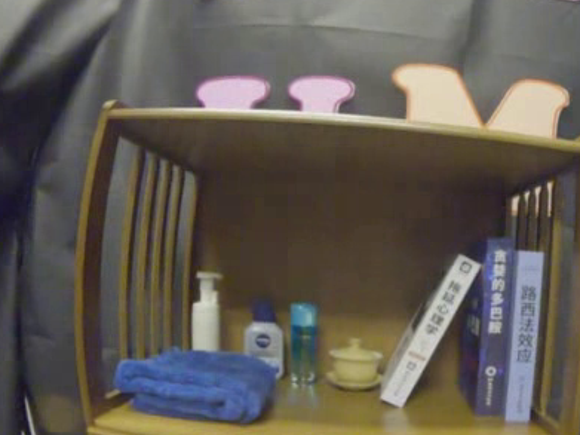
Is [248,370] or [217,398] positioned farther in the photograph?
[248,370]

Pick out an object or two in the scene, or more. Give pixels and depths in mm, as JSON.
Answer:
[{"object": "slim teal bottle", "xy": [303, 340], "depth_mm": 723}, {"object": "flat wooden countertop", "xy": [358, 432], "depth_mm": 508}, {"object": "white pump bottle", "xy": [206, 312], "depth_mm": 758}, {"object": "folded blue towel", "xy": [195, 386], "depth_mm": 534}, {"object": "white book", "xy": [430, 331], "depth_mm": 605}]

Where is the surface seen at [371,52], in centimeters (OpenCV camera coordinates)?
(13.7, -38.1, 93.0)

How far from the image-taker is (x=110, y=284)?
3.031 ft

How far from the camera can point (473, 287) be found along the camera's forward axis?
2.061 feet

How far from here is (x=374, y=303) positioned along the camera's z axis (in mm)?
799

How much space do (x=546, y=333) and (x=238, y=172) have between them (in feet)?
1.80

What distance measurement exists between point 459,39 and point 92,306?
2.789ft

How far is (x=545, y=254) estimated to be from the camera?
574mm

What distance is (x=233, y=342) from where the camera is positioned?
2.728ft

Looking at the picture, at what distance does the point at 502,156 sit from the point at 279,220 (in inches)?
16.59

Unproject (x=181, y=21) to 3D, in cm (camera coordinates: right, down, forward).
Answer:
(-29.5, -50.4, 102.6)

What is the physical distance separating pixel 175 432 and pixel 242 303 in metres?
0.36

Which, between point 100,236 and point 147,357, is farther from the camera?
point 147,357

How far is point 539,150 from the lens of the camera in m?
0.48

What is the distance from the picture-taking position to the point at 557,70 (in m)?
0.86

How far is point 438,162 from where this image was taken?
1.990 feet

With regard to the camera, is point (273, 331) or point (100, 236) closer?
point (100, 236)
